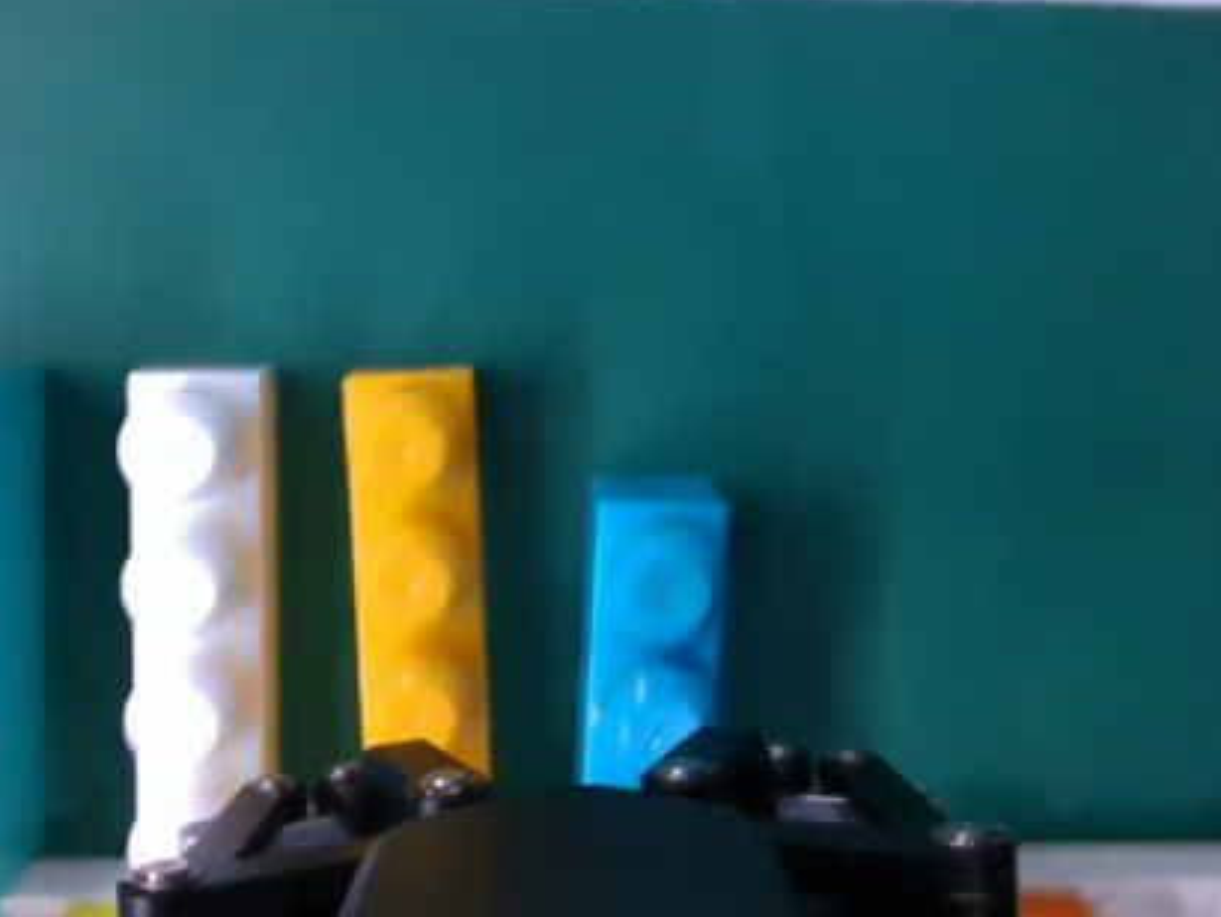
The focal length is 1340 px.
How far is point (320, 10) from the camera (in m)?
0.336
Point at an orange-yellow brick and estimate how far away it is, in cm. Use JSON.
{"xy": [406, 406], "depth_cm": 31.7}
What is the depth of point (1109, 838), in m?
0.380
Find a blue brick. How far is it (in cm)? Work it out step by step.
Position in the image: (659, 519)
Endpoints: (584, 626), (718, 635)
Size in pixels = sqrt((718 - 584)**2 + (635 - 626)**2) = 134 px
True size ~ 3.2 cm
Distance = focal length * true size / size in pixels = 1340 * 3.2 / 134 = 32.0 cm
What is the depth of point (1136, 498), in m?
0.367
